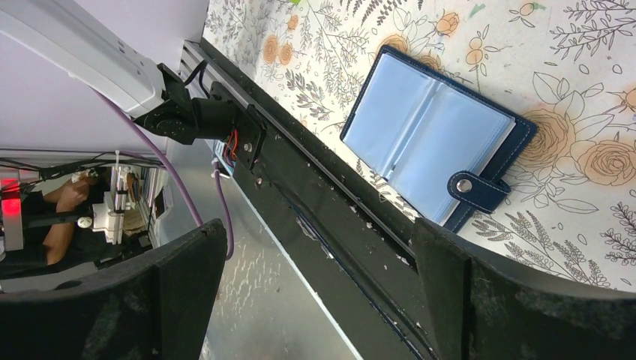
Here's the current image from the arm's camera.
lateral correction for the card holder at (436,138): right
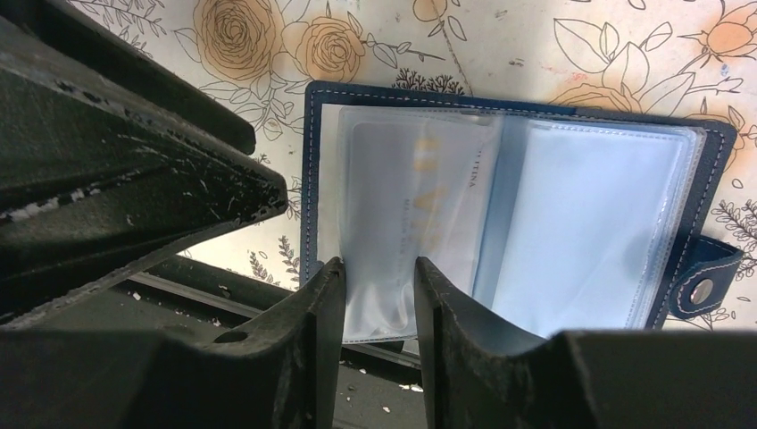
lateral correction for the card holder at (566,241): right
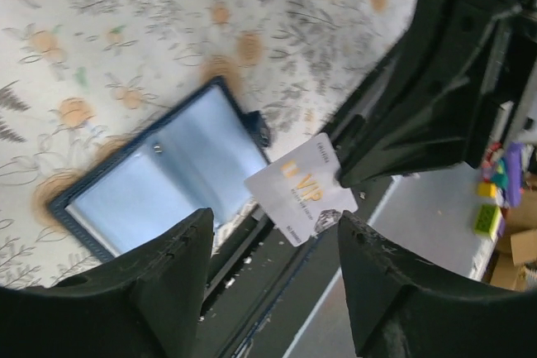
lateral correction for the card holder at (180,169): left
